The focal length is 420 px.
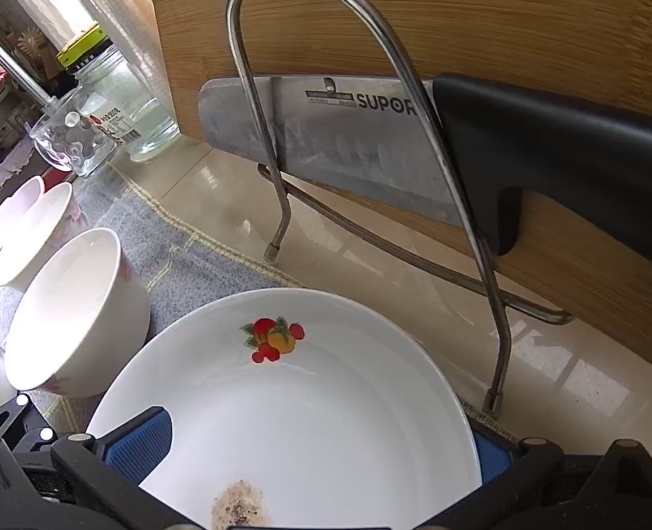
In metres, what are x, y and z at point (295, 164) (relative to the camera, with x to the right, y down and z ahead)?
(-0.012, -0.042, 0.172)

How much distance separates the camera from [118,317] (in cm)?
20.0

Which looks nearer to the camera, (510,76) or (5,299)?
(510,76)

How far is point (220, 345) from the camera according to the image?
0.176m

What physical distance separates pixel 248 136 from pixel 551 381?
166 millimetres

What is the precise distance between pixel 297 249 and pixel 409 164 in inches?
4.81

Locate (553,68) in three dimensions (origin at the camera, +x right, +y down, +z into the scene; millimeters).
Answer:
(52, -46, 79)

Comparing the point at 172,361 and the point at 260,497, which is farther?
the point at 172,361

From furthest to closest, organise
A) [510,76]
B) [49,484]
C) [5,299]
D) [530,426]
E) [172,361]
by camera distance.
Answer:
[5,299]
[172,361]
[530,426]
[510,76]
[49,484]

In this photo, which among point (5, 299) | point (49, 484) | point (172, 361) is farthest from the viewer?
point (5, 299)

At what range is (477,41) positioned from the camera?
0.295 ft

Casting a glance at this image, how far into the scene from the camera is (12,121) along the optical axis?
0.975 m

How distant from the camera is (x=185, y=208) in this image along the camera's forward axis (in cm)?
30.7

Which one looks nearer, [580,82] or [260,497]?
[580,82]

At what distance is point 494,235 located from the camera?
106mm

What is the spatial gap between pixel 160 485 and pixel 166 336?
6.9 centimetres

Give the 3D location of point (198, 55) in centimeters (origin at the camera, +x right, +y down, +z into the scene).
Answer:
(-6.5, -11.2, 19.6)

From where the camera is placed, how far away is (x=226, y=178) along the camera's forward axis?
0.310 metres

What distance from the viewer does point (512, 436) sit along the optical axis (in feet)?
0.441

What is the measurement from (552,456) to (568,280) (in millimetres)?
48

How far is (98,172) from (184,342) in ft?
1.213

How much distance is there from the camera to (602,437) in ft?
0.396

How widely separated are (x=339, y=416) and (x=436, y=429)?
0.048 m
